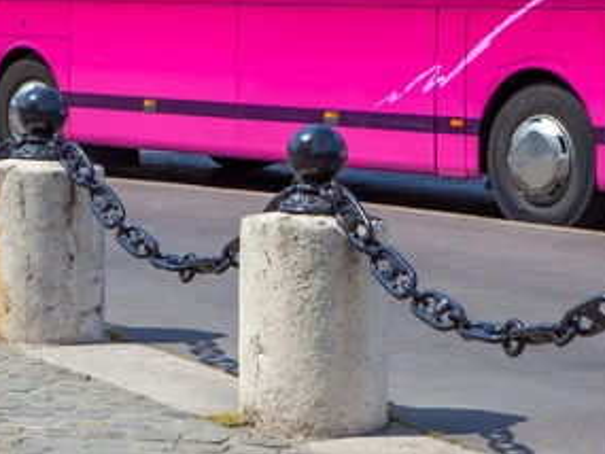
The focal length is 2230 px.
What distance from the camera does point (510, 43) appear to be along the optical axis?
47.4 feet

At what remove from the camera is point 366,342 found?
24.0ft

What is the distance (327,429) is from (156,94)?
10.1 m

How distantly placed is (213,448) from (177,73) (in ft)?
33.0

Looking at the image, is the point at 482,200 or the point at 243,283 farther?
the point at 482,200

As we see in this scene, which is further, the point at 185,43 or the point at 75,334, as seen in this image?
the point at 185,43

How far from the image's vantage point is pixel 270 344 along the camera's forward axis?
24.2 ft

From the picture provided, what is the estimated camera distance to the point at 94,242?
917 cm

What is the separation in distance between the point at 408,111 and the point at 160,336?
5.75 meters

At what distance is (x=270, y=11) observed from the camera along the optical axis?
16.0 metres

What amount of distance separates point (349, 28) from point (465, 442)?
820cm

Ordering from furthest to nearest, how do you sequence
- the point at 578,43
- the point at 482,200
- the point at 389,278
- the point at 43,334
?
the point at 482,200 > the point at 578,43 > the point at 43,334 > the point at 389,278

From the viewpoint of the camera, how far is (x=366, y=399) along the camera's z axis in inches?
289

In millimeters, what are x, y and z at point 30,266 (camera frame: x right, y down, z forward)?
(-1104, 160, 9049)

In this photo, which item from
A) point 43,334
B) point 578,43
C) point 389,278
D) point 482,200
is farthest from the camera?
point 482,200

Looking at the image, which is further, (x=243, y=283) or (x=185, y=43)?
(x=185, y=43)

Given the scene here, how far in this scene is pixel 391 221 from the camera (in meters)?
14.8

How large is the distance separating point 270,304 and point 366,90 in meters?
8.16

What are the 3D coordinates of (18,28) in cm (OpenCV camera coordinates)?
(-235, -164, 1837)

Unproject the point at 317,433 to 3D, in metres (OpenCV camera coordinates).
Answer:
(0.05, 0.68, 7.32)

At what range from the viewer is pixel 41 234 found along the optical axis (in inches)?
356

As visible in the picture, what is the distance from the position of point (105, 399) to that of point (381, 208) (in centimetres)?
787

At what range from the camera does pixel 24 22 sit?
60.0 feet
